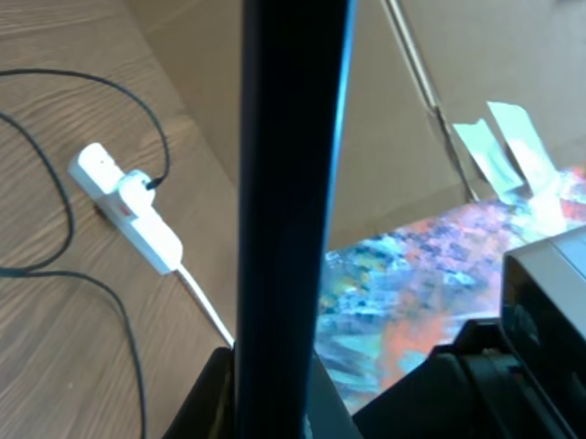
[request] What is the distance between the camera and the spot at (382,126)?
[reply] 36.4 in.
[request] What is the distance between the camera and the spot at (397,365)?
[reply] 48.5 in.
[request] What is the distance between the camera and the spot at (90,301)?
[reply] 19.7 in.
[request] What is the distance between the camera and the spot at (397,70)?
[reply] 34.4 in.
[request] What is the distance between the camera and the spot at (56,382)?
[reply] 16.6 in.
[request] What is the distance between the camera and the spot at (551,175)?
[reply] 37.2 in.
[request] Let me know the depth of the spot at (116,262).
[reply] 22.1 in.
